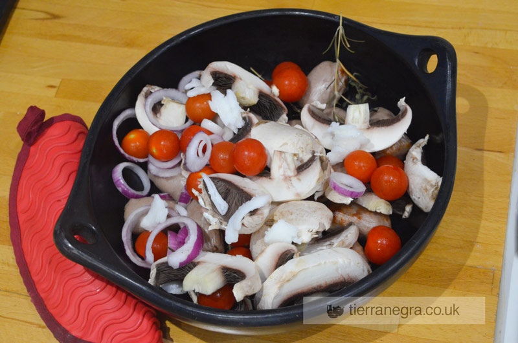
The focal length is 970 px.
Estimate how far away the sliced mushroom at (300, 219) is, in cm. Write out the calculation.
Edges: (272, 219), (333, 219)
Actual span ≈ 4.6 cm
Apparent span = 333 − 272 = 61 px
Depth = focal length × actual span ÷ apparent span = 970 × 4.6 ÷ 61 = 73.1 cm
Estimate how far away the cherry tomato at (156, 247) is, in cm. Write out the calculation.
Edges: (134, 246), (167, 246)
Actual span ≈ 2.6 cm
Apparent span = 167 − 134 = 33 px
Depth = focal length × actual span ÷ apparent span = 970 × 2.6 ÷ 33 = 76.4 cm
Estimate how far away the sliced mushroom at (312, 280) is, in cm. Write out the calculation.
Edges: (257, 306), (371, 269)
Actual span ≈ 8.8 cm
Apparent span = √((371 − 257)² + (306 − 269)²) = 120 px
Depth = focal length × actual span ÷ apparent span = 970 × 8.8 ÷ 120 = 71.1 cm
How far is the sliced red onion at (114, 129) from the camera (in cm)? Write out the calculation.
Edges: (126, 109), (140, 162)
Actual span ≈ 4.6 cm
Apparent span = √((140 − 126)² + (162 − 109)²) = 55 px
Depth = focal length × actual span ÷ apparent span = 970 × 4.6 ÷ 55 = 81.1 cm
